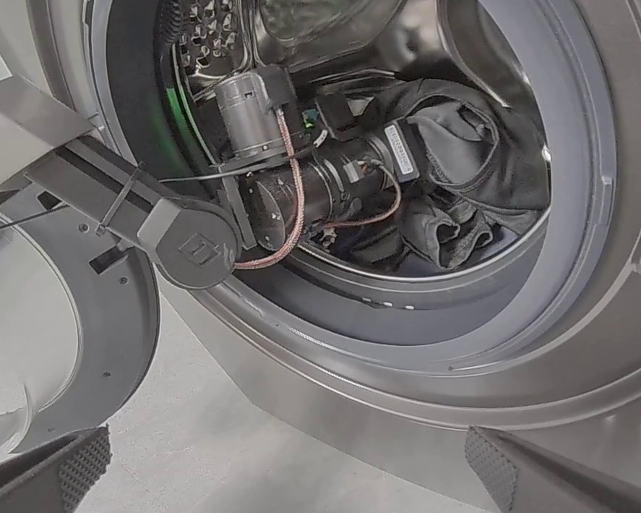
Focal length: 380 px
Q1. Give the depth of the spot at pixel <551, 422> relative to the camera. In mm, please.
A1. It's about 217 mm away.

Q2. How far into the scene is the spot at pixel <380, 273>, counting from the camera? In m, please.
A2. Somewhere near 0.332 m.

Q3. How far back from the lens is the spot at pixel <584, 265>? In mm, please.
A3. About 139 mm.

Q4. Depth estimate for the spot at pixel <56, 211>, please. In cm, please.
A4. Maybe 28.1 cm.

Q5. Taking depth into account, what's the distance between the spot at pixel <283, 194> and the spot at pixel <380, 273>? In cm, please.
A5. Roughly 13.0 cm in a straight line.

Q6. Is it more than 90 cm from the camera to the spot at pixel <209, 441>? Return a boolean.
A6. False

